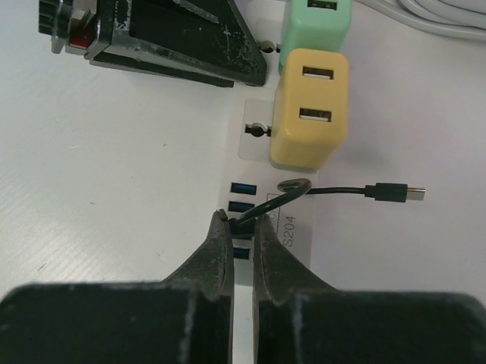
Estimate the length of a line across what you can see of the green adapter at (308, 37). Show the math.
Actual span: about 2.7 cm
Opposite edges: (282, 37), (345, 37)
Span in the image = 345 - 282 = 63 px
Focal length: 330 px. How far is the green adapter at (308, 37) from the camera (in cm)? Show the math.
Depth = focal length * actual span / span in the image = 330 * 2.7 / 63 = 14.1 cm
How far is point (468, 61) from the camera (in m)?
0.221
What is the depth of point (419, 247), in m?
0.191
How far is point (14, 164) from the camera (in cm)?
18.8
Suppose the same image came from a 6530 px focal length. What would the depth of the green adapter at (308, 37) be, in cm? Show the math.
Depth = focal length * actual span / span in the image = 6530 * 2.7 / 63 = 279.9 cm
